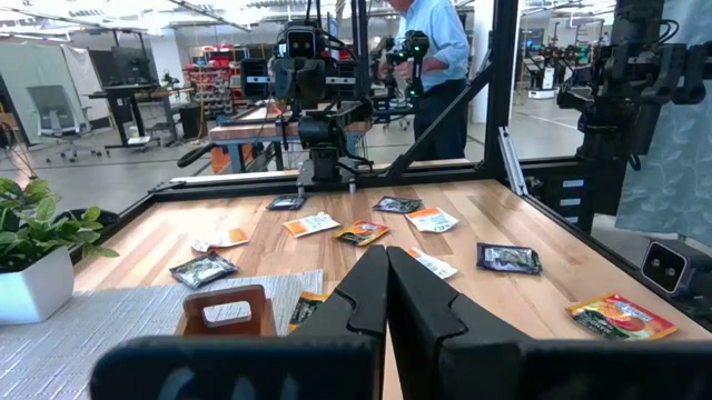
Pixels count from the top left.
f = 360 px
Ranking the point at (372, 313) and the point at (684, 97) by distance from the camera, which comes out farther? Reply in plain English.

The farther one is the point at (684, 97).

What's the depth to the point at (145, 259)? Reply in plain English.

I'd say 52.8 centimetres.

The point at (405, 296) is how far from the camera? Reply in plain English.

Estimated at 8.0 centimetres.

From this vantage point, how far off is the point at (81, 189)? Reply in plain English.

Roughly 297.1 centimetres from the viewpoint.

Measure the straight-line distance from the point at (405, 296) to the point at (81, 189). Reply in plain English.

roughly 370.9 centimetres

